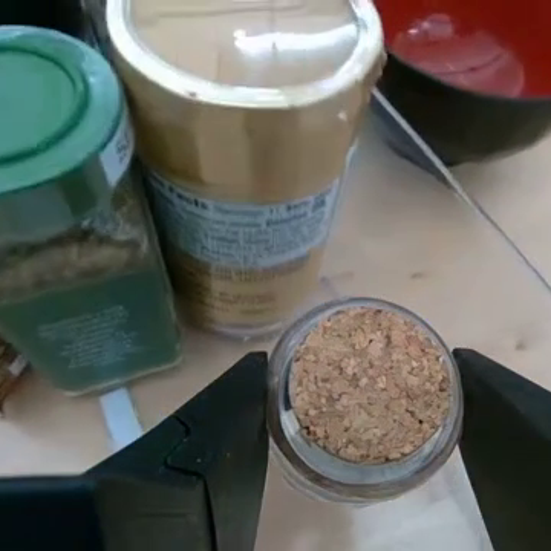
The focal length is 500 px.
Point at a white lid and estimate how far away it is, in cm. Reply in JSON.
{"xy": [233, 52], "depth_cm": 9.6}
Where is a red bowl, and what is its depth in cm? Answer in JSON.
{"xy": [498, 61], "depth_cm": 23.0}
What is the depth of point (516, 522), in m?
0.08
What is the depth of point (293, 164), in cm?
11.2
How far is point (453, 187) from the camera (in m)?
0.24
